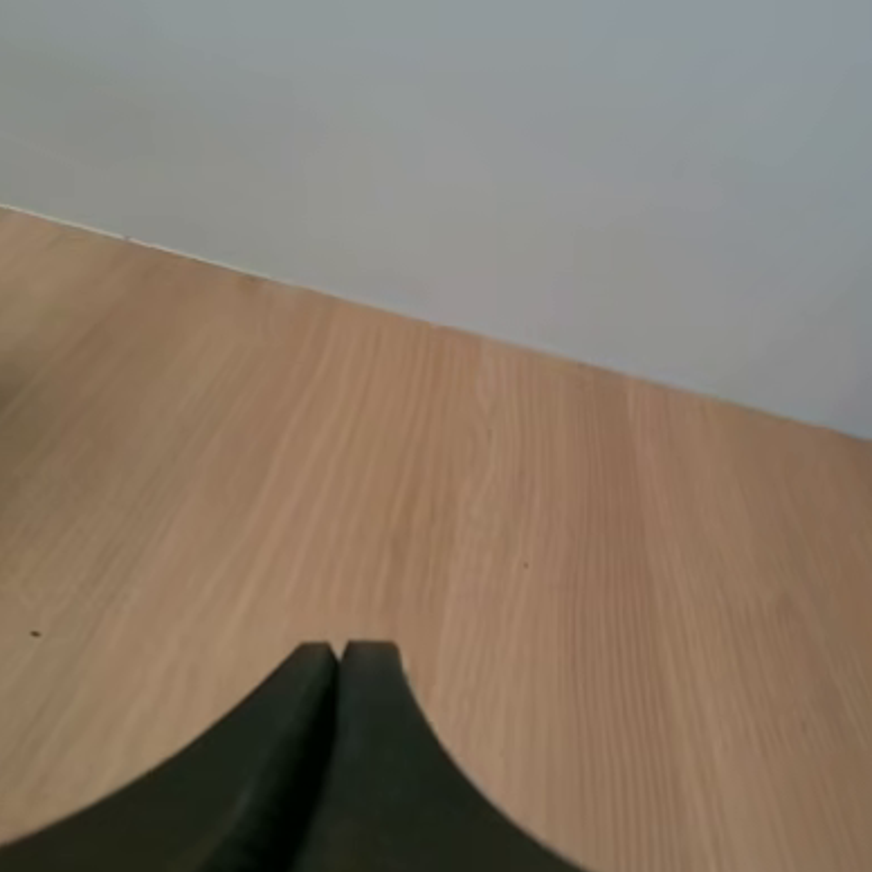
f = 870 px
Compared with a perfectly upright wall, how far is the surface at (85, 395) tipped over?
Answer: Approx. 90°.
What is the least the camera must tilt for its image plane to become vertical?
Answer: Approx. 34°.
